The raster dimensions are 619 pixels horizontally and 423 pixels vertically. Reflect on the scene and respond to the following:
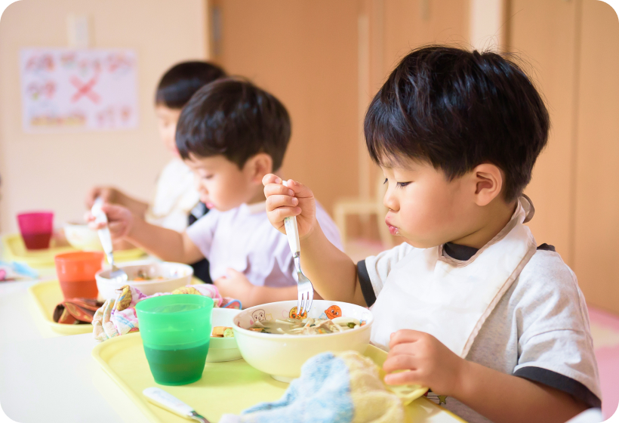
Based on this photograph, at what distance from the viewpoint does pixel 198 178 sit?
1.46 meters

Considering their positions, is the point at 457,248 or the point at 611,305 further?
the point at 611,305

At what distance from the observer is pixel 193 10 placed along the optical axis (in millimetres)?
3744

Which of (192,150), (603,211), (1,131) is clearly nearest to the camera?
(192,150)

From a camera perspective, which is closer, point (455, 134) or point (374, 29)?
point (455, 134)

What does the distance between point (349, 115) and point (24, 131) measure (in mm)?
2713

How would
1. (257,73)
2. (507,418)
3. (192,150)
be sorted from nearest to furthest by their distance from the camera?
1. (507,418)
2. (192,150)
3. (257,73)

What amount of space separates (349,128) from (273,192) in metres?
4.19

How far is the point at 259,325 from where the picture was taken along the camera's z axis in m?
0.71

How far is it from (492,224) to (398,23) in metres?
3.82

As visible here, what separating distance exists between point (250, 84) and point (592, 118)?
2.03m

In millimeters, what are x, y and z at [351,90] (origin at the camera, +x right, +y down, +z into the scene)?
(391, -1131, 4895)

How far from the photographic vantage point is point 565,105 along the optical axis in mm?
2818

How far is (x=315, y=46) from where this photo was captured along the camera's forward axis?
461 cm

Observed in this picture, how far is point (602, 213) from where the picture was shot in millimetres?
2693

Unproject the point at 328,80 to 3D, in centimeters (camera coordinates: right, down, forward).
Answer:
(17, -118, 474)

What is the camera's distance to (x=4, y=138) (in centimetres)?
343

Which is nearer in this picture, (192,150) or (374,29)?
(192,150)

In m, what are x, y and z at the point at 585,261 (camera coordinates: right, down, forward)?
(1.48, 0.27, 2.82)

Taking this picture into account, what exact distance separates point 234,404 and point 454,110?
0.49 meters

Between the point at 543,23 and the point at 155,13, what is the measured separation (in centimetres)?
250

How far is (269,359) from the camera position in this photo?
610 mm

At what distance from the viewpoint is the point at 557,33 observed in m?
2.79
